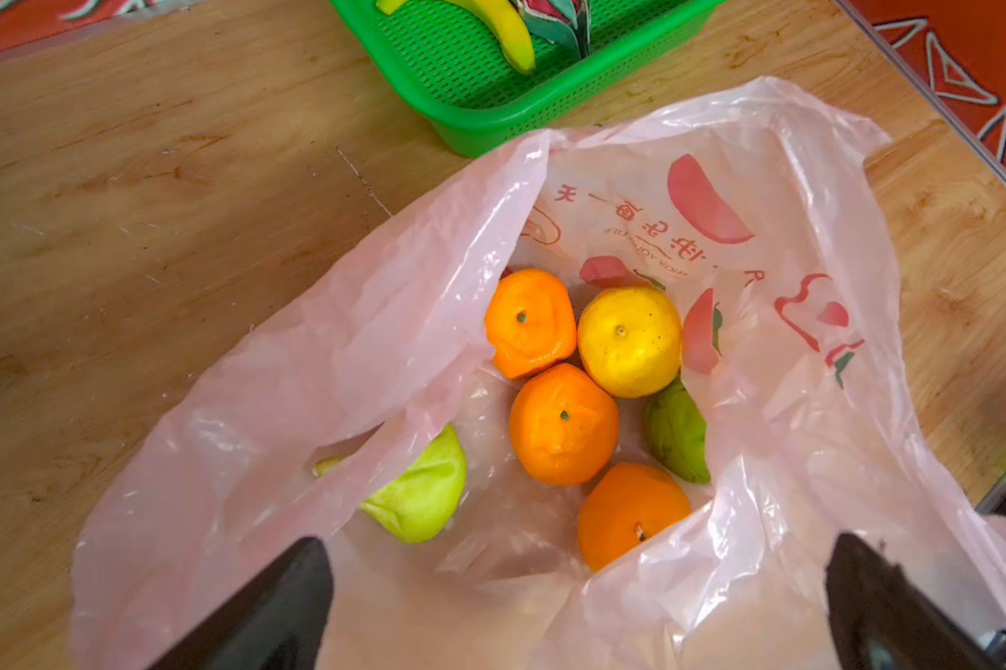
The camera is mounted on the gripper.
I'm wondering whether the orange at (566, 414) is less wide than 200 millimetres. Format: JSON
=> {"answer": true}
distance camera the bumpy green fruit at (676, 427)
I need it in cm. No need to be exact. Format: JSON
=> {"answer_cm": 34}
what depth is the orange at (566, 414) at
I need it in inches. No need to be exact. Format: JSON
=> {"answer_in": 13}
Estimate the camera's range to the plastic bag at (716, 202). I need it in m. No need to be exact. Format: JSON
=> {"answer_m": 0.25}
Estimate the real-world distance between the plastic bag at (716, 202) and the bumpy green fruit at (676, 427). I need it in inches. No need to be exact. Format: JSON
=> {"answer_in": 6}
